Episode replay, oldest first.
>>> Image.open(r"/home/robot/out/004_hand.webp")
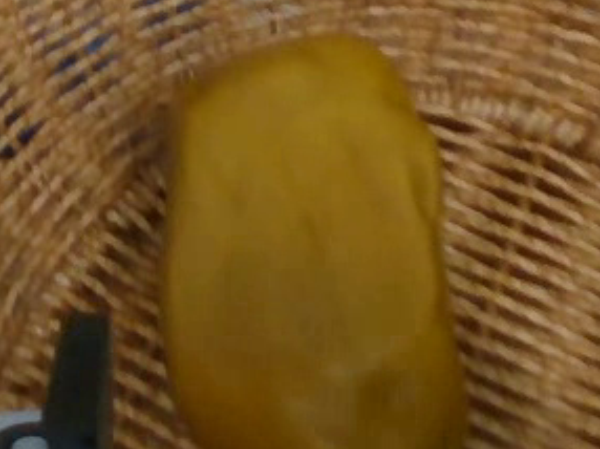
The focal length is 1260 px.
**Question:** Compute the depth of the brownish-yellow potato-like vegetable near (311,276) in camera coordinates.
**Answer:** 21.6 cm.

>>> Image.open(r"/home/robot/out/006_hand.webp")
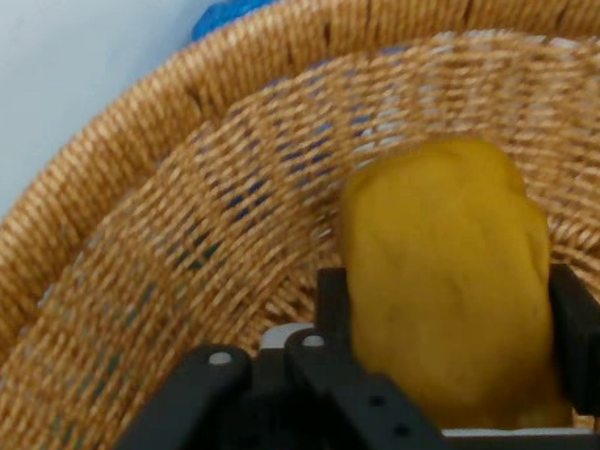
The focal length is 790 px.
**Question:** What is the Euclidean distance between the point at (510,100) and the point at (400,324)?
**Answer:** 10.1 cm.

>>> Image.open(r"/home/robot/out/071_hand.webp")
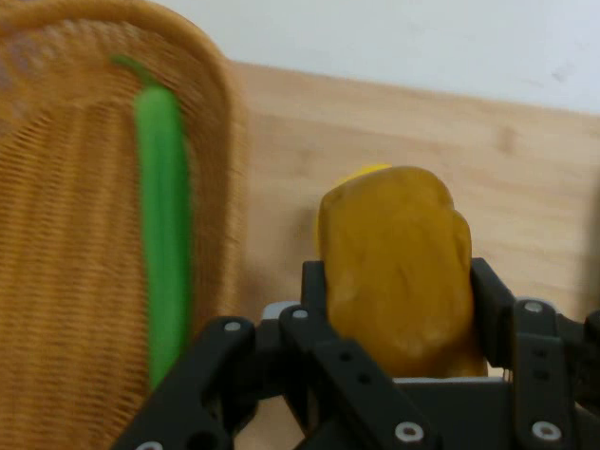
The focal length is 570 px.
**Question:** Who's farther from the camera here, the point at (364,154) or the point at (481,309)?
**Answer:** The point at (364,154).

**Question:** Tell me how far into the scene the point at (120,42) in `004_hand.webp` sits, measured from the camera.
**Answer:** 26.8 cm.

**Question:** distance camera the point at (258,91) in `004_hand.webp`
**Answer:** 23.3 cm.

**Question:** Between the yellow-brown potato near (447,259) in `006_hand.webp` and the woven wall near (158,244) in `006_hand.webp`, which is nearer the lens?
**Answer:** The yellow-brown potato.

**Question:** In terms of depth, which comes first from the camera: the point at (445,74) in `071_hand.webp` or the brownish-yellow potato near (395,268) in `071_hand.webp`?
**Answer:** The brownish-yellow potato near (395,268) in `071_hand.webp`.

